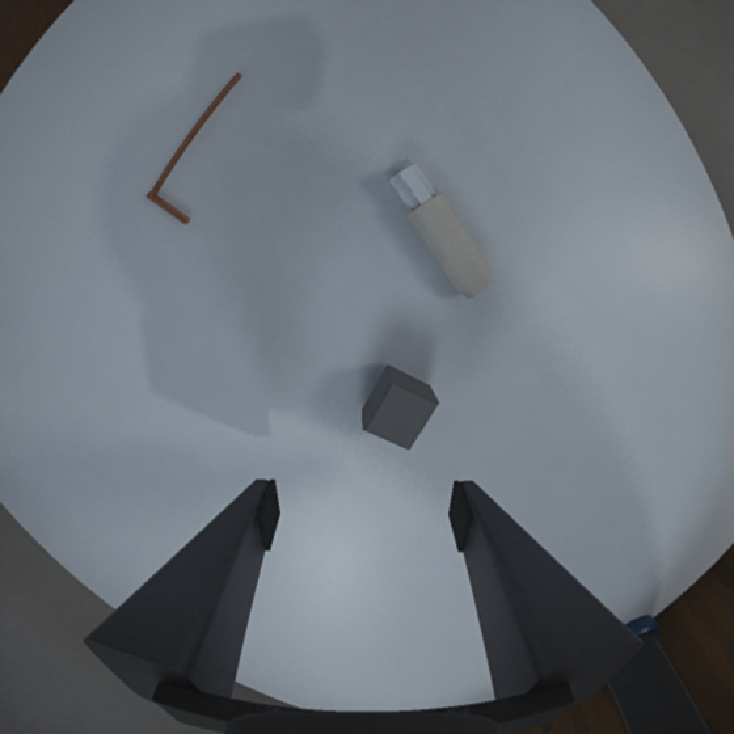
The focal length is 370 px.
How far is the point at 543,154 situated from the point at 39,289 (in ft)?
0.847

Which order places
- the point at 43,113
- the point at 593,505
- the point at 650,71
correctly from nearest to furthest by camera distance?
the point at 43,113, the point at 593,505, the point at 650,71

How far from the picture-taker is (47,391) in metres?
0.156

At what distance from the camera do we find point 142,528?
0.185 meters

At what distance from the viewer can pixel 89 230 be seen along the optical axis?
0.134 m

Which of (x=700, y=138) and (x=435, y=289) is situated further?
(x=700, y=138)

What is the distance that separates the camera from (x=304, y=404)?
0.163m

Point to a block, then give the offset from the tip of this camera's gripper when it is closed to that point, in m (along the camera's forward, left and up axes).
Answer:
[399,408], offset (0.008, -0.013, 0.034)

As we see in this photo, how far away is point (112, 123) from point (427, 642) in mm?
382

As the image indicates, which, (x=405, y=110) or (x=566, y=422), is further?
(x=566, y=422)

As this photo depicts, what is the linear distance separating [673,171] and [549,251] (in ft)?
0.334

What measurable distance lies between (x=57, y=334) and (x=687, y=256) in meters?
0.347

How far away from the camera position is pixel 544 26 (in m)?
0.110

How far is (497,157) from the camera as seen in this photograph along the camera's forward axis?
13.3 centimetres

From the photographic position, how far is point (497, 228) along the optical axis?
14.2 centimetres

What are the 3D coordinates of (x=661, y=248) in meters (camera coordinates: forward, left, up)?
(0.145, -0.155, 0.063)

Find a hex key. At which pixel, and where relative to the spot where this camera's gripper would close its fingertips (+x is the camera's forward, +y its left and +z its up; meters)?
(181,150), offset (-0.009, 0.078, 0.142)

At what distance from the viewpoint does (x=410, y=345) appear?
15.6 cm

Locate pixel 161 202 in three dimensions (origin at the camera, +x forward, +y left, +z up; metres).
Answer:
(0.130, 0.088, 0.070)
